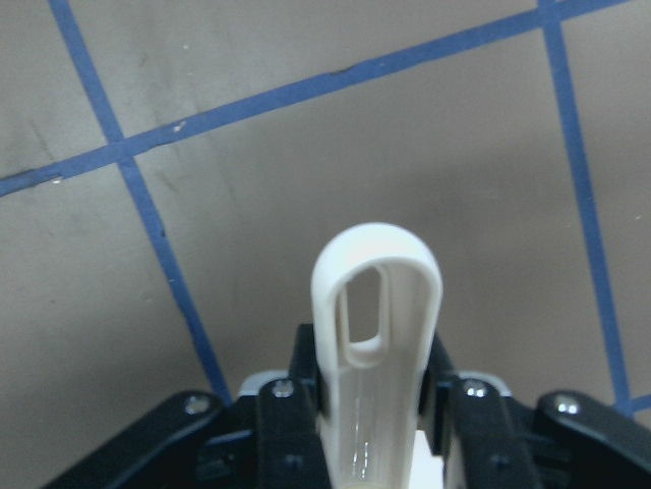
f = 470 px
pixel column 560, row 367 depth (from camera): 27.7 cm
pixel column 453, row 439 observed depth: 9.6 cm
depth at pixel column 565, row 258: 26.7 cm
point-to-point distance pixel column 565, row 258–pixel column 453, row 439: 20.5 cm
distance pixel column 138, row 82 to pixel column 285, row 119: 8.1 cm
